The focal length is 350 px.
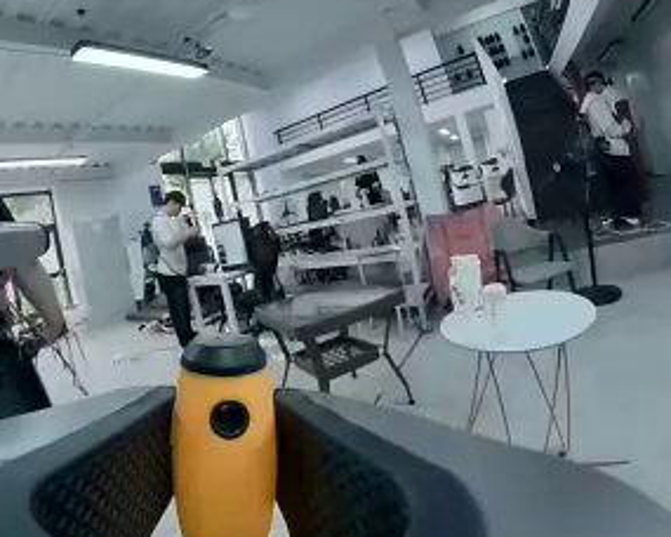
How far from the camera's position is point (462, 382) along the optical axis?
223.4 centimetres

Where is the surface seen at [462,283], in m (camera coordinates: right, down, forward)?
(0.442, 0.057, 1.292)

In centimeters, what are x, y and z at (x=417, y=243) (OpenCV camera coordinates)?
(80.2, -23.1, 359.9)

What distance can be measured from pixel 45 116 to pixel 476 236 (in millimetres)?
4816

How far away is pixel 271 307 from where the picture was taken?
2159 mm

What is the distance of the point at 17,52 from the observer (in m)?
1.787

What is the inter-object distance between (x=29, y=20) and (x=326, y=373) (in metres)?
3.035

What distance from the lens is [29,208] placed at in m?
4.384

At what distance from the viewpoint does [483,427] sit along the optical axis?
5.960 feet

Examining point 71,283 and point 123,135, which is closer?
point 123,135

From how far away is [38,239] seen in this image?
18.0cm

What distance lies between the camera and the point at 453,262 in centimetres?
132.5

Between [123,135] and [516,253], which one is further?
[123,135]

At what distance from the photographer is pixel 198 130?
15.335ft

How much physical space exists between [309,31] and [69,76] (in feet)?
8.071

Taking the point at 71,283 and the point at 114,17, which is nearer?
the point at 114,17

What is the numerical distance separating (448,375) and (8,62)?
4.137m
